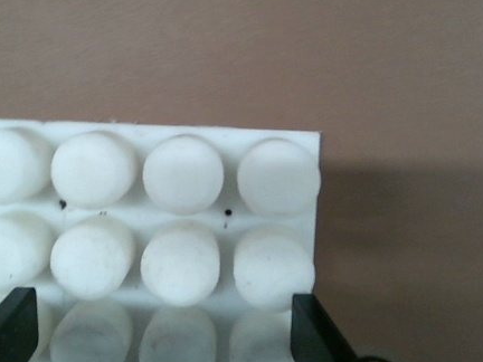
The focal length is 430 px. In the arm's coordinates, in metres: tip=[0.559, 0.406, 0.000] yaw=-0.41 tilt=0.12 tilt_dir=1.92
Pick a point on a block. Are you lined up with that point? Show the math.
Block: pixel (162, 240)
Spot straight below the gripper: (167, 298)
Offset right in the picture ≈ 0.002 m
Offset up in the picture ≈ 0.028 m
Picture right, in the arm's axes = (cos(yaw), sin(yaw)) = (cos(-0.41), sin(-0.41)) = (0.917, -0.399)
Picture up, in the arm's axes = (-sin(yaw), cos(yaw)) = (0.399, 0.917)
Move = offset right × picture right + offset up × picture up = 0.002 × (0.917, -0.399) + 0.028 × (0.399, 0.917) = (0.013, 0.025) m
Target = tip + move = (0.559, 0.406) + (0.013, 0.025) = (0.572, 0.431) m
Length of the move = √(0.013² + 0.025²) = 0.028 m
Lined up (within 0.02 m)? 0.028 ≥ 0.02, so no
